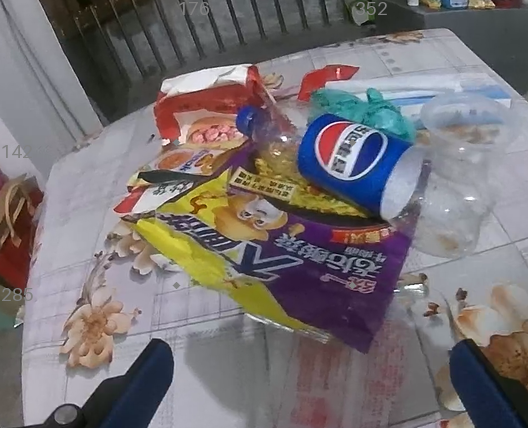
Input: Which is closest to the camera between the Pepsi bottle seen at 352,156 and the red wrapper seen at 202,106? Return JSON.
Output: {"estimate": "Pepsi bottle"}
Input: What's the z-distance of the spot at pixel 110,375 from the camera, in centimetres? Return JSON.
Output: {"estimate_cm": 21.8}
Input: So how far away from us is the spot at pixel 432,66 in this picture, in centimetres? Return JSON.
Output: {"estimate_cm": 38.7}
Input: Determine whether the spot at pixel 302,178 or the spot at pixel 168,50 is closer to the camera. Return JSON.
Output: {"estimate": "spot at pixel 302,178"}
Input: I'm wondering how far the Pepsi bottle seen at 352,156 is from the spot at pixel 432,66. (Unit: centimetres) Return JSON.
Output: {"estimate_cm": 27.7}
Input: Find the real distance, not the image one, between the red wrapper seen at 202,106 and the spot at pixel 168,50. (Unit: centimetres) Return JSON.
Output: {"estimate_cm": 222.8}
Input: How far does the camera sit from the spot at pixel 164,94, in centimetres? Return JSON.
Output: {"estimate_cm": 31.7}
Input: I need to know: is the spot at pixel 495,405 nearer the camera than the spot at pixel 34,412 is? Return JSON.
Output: {"estimate": true}
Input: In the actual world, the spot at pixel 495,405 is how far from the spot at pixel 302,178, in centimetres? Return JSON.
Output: {"estimate_cm": 22.1}
